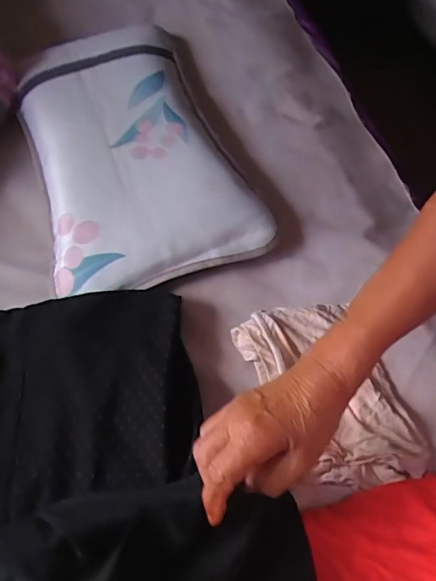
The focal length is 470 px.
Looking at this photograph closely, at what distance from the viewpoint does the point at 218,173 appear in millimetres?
558

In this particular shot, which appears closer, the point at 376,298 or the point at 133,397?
the point at 376,298

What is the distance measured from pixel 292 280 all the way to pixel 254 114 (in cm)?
27.1

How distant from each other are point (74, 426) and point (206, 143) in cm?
36.7

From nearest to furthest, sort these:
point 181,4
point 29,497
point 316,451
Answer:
point 316,451
point 29,497
point 181,4

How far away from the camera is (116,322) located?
0.481 meters

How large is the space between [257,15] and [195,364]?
2.078 ft

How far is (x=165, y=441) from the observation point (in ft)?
1.340

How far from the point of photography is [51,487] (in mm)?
401

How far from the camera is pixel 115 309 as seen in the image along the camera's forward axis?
488 mm

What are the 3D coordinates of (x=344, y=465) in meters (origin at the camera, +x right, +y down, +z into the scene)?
(0.116, 0.161, 0.429)

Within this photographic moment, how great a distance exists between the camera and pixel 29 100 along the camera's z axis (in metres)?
0.652

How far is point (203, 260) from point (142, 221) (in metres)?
0.082

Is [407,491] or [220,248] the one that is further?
[220,248]

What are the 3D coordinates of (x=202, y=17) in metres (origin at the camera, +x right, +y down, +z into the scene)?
(-0.027, -0.466, 0.795)

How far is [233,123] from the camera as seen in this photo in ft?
2.117

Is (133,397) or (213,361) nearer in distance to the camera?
(133,397)

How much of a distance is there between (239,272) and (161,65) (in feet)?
1.116

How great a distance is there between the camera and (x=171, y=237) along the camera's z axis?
0.517 metres

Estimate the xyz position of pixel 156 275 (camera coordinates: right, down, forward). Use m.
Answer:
(-0.068, -0.016, 0.516)

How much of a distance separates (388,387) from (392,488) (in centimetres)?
9.5

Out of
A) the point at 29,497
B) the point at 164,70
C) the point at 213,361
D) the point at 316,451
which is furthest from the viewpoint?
the point at 164,70

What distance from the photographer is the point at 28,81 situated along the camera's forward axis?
2.185 feet
